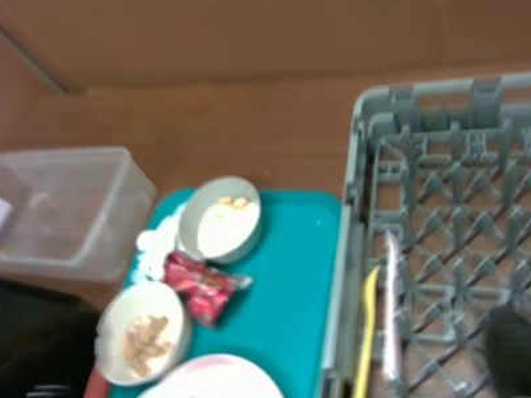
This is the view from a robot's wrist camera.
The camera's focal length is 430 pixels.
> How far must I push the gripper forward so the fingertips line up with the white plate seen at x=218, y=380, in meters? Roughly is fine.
0.27
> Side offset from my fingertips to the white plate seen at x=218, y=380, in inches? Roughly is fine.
left by 3
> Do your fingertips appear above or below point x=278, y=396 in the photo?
above
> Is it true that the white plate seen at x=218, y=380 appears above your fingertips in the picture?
no
